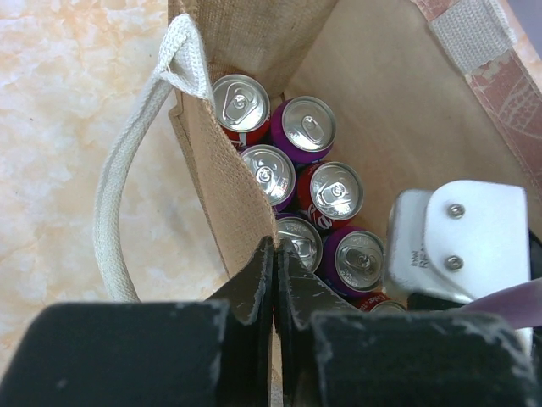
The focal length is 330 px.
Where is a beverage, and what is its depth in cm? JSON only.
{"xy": [241, 99], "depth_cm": 28.5}
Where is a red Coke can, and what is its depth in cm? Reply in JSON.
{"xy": [330, 186], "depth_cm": 29.2}
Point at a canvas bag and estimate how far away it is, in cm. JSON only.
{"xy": [415, 129], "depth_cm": 24.7}
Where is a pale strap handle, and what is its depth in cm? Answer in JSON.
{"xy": [181, 55], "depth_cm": 13.0}
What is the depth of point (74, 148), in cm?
34.7
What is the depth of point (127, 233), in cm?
34.7
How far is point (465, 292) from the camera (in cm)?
11.1
